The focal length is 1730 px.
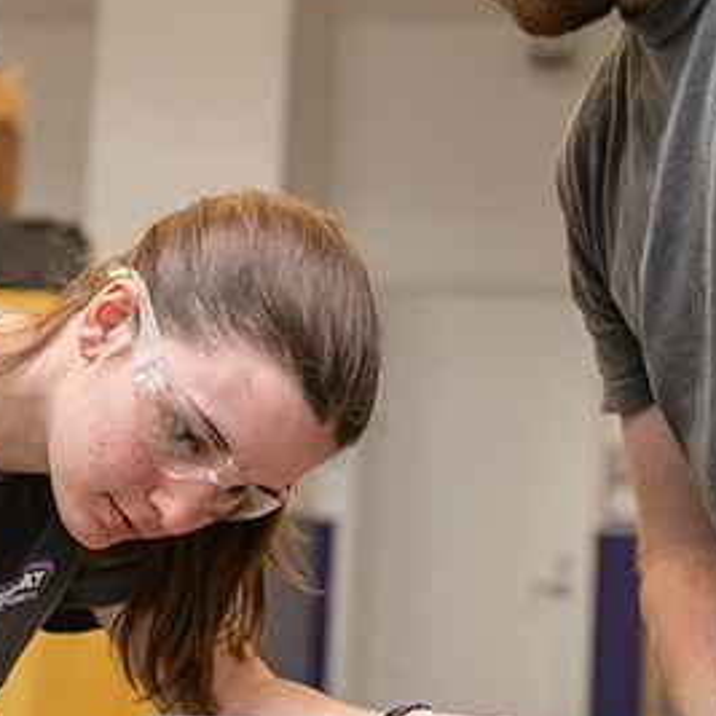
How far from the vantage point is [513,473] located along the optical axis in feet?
20.7

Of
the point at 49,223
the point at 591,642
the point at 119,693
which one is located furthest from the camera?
the point at 591,642

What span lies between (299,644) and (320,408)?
3.82 m

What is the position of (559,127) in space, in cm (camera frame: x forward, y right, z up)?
(627, 73, 84)

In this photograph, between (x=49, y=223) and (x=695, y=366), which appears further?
(x=49, y=223)

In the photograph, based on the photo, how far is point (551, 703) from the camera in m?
6.25

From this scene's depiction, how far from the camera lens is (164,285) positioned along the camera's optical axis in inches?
48.6

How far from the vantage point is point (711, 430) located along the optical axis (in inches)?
48.1

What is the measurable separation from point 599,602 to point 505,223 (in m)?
1.39

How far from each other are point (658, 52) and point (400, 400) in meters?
5.12

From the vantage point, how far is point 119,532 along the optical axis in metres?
1.24

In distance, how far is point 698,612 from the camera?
1410 mm

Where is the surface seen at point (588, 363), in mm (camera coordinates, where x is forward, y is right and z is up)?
(6277, 835, -18)

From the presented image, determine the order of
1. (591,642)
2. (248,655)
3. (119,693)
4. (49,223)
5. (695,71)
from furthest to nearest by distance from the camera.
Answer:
1. (591,642)
2. (49,223)
3. (119,693)
4. (248,655)
5. (695,71)

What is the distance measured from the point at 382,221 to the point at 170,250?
5.13m

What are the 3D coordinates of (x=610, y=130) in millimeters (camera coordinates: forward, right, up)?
(1379, 201, 182)

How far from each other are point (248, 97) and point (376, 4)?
36.4 inches

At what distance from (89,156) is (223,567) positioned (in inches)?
187

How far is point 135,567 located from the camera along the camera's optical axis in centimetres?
142

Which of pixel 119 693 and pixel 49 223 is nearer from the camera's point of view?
pixel 119 693

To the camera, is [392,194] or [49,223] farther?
[392,194]

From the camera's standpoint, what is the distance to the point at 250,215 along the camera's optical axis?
126cm

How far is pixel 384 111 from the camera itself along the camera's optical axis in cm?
633
